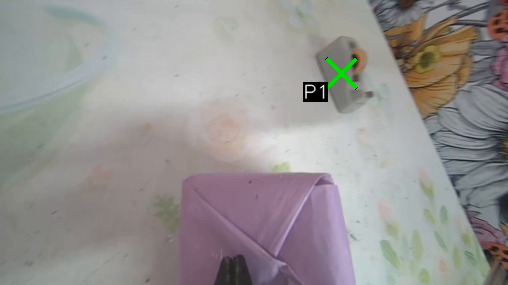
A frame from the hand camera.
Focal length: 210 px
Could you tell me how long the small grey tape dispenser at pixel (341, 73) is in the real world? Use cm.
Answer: Somewhere around 11.7 cm.
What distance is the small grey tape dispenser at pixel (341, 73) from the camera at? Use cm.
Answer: Estimated at 35.7 cm.
